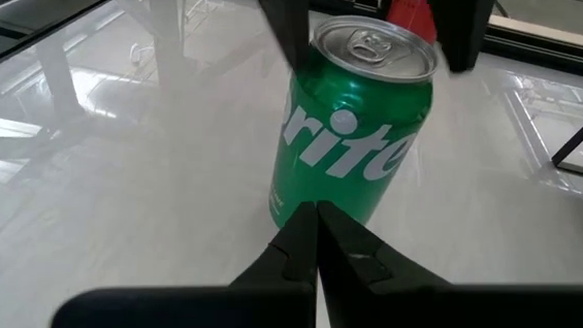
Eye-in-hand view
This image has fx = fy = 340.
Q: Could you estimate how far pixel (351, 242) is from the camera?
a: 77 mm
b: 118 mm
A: a: 77 mm
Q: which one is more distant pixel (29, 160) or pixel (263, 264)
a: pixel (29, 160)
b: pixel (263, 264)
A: a: pixel (29, 160)
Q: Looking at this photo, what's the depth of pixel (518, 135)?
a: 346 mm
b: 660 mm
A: a: 346 mm
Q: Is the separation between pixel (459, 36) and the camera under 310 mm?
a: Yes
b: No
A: a: Yes
